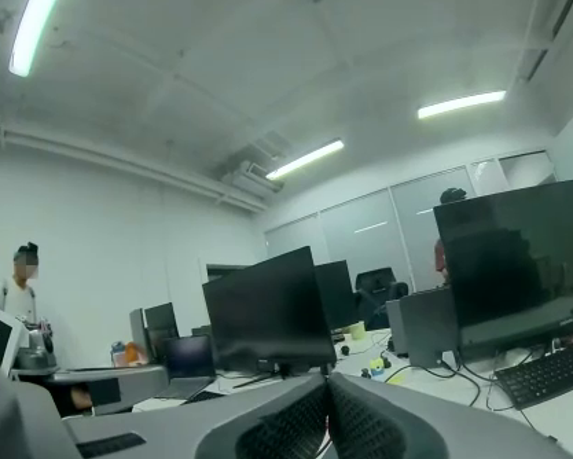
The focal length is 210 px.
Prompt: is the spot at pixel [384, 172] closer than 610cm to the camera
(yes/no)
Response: yes

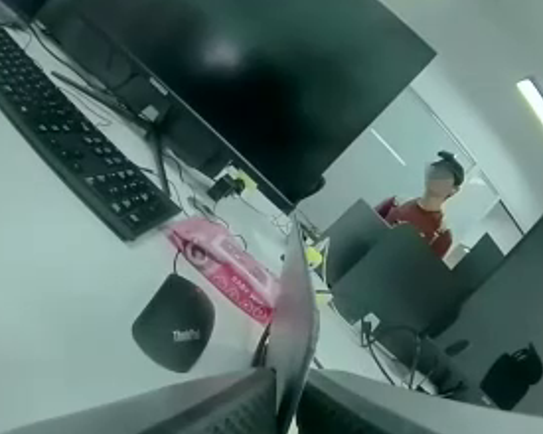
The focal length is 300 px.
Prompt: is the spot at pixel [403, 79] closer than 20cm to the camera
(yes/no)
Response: no

